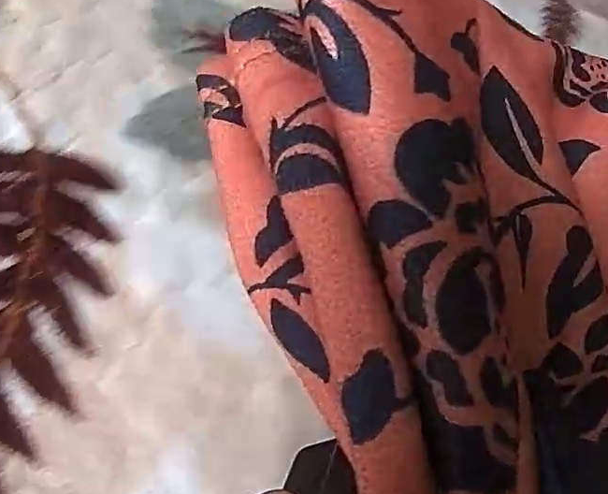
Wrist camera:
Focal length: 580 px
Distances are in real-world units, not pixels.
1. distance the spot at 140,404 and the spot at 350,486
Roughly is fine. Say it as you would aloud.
Three inches.
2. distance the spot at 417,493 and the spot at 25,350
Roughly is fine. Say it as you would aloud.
Five inches.
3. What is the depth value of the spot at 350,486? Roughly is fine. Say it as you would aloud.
Three inches.
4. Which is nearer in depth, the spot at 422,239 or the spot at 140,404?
The spot at 422,239.
